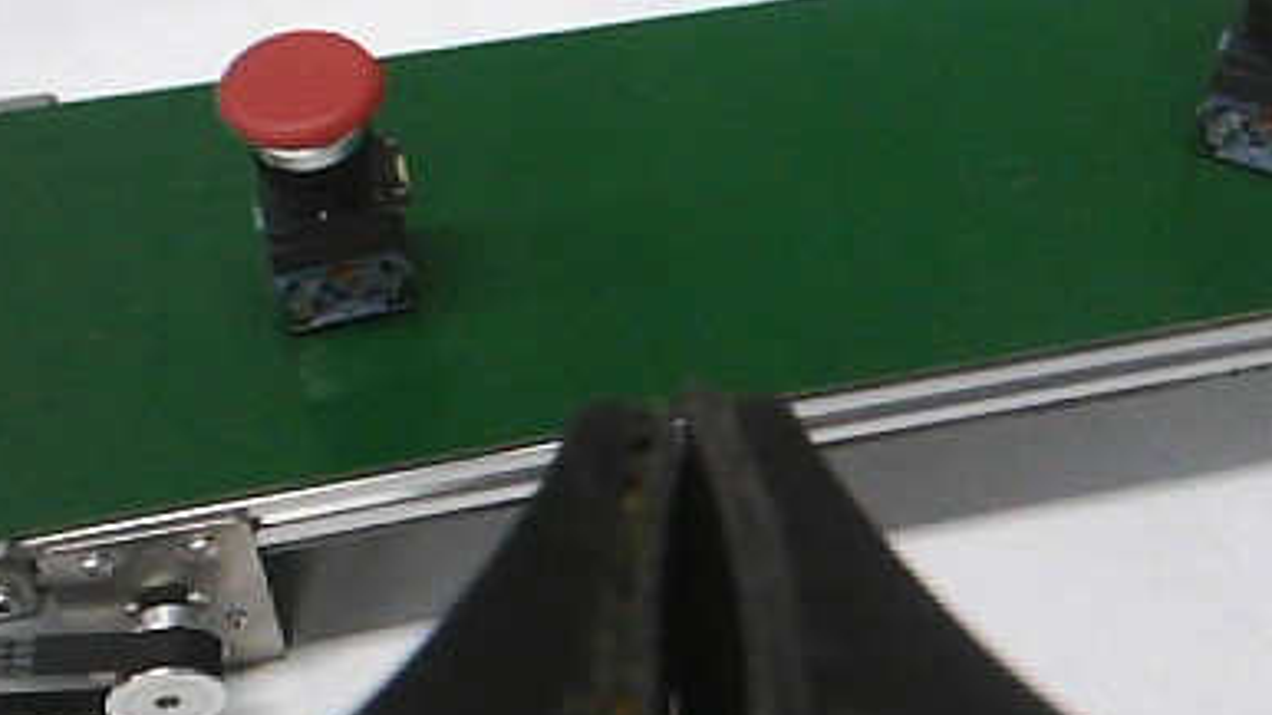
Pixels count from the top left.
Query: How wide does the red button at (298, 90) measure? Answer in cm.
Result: about 3.8 cm
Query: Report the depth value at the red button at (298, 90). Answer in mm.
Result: about 376 mm
